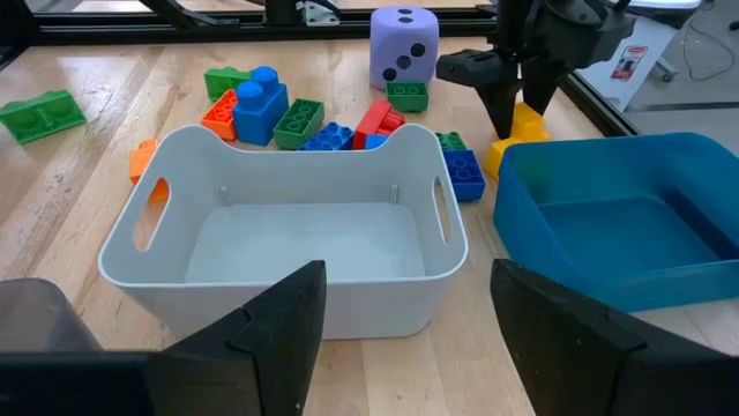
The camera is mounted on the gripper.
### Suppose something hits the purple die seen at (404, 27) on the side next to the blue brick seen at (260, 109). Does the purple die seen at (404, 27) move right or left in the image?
Right

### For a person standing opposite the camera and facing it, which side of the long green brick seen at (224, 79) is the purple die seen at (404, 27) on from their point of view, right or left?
Left

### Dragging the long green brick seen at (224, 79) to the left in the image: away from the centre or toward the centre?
Away from the centre

